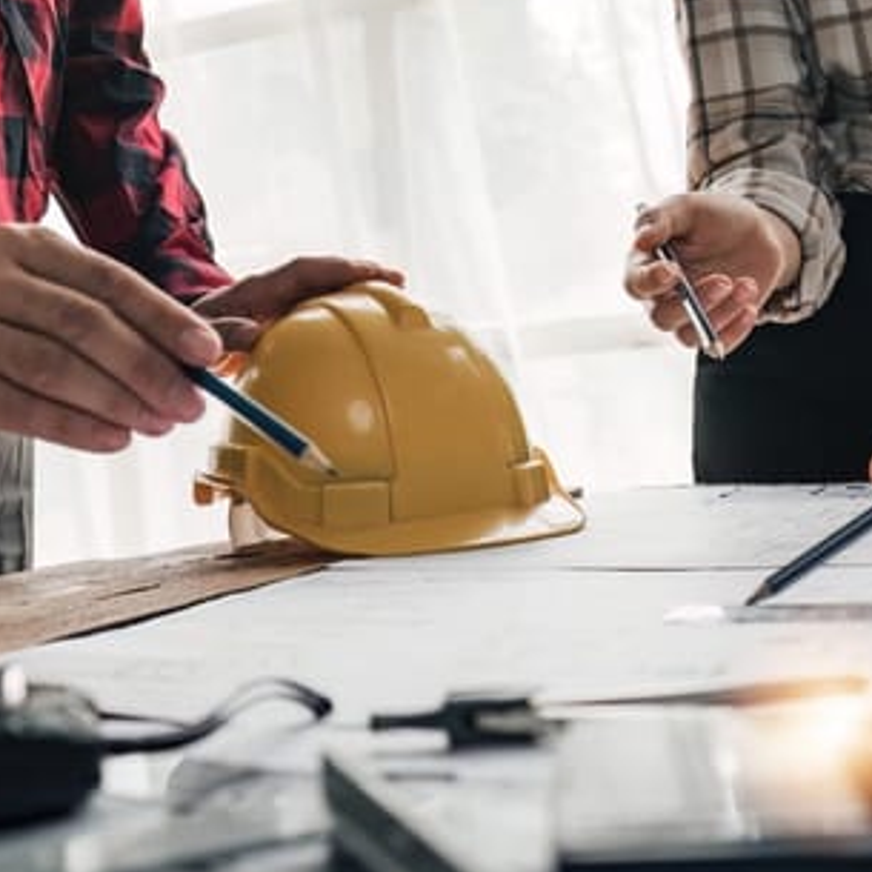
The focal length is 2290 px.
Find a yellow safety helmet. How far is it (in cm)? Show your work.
Location: (387, 436)
Opposite edges: (238, 384), (584, 516)
Size in pixels = √((584 - 238)² + (516 - 384)²) = 370 px
True size ≈ 23.0 cm
Depth = focal length · true size / size in pixels = 2290 · 23.0 / 370 = 142.4 cm
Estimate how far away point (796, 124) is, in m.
1.71
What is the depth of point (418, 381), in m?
1.43
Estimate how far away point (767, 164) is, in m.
1.68
